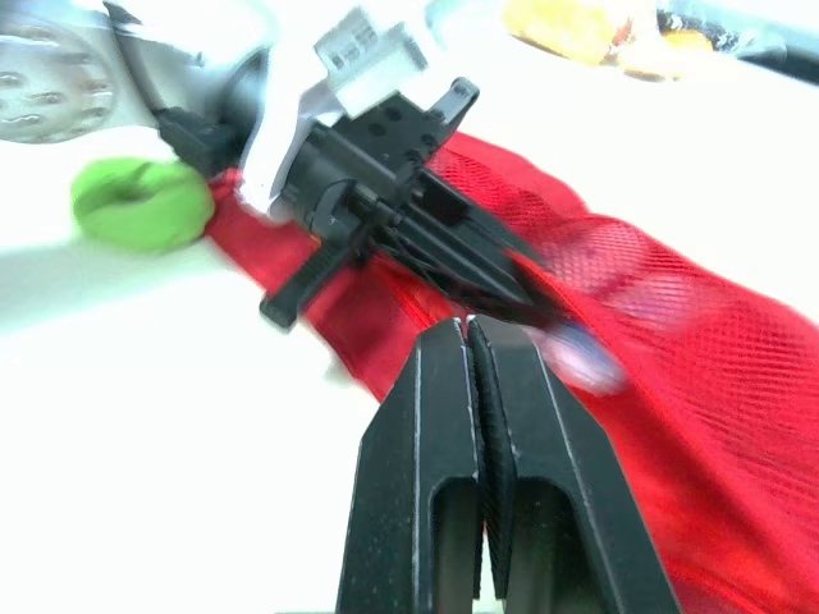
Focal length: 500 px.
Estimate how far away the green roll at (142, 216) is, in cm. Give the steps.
Real size ≈ 4.9 cm
Edge pixels: (142, 157), (142, 253)
Size in the image = 253 - 157 = 96 px
Distance = focal length * real size / size in the image = 500 * 4.9 / 96 = 25.5 cm
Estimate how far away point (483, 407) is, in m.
0.070
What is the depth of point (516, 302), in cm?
17.8
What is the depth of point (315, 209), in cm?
17.4
